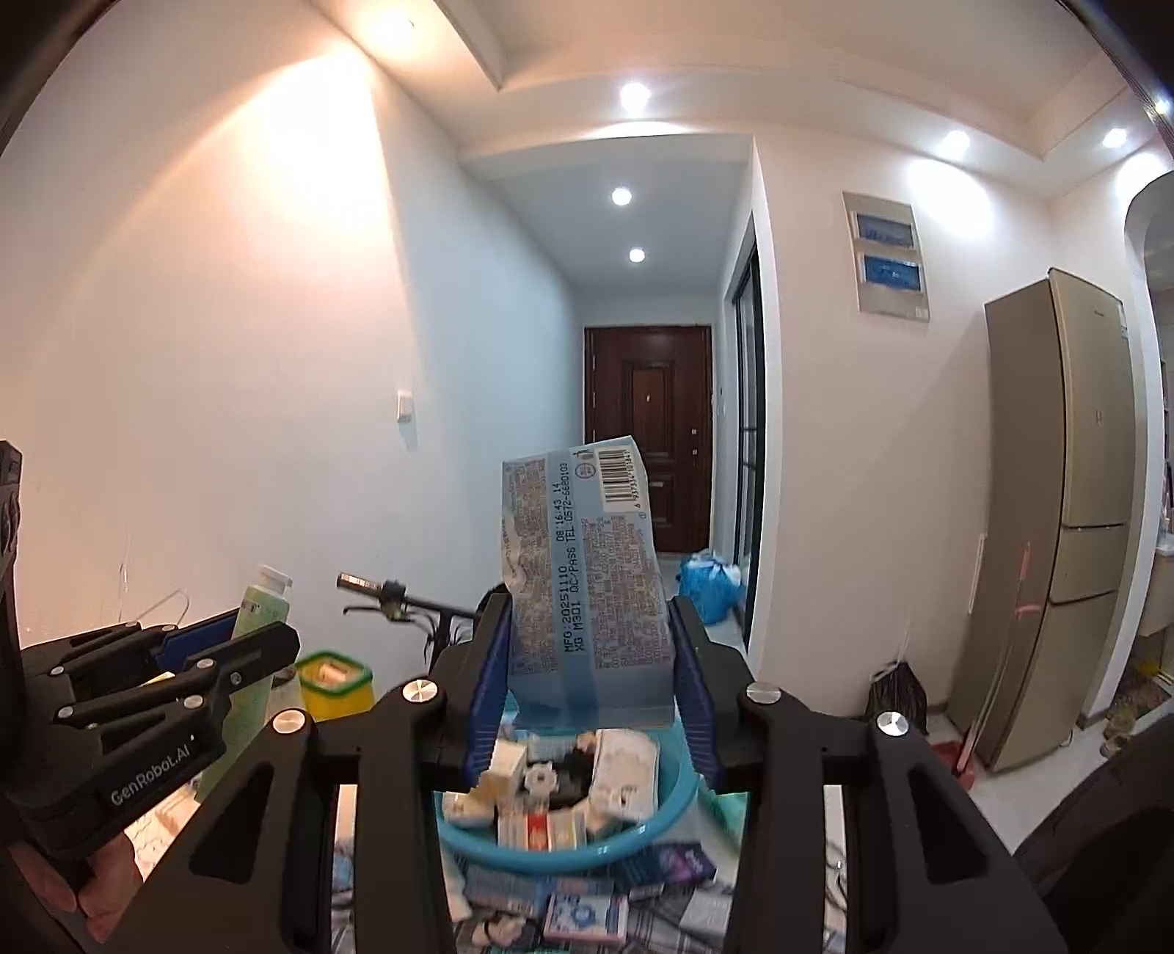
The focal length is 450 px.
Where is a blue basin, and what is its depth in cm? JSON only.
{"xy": [664, 812], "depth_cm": 33.6}
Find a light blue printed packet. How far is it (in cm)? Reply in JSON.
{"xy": [587, 579], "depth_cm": 10.7}
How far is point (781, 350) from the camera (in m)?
1.37
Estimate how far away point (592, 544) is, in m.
0.11
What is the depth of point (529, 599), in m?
0.11
